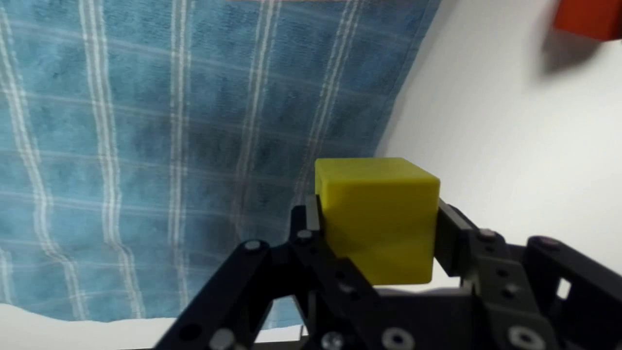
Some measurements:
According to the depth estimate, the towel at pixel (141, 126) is 28 cm from the camera.
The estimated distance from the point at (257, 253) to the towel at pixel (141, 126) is 21 cm.
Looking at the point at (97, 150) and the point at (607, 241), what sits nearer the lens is the point at (97, 150).
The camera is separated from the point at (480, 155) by 33 cm.
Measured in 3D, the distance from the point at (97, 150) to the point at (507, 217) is 43 cm.
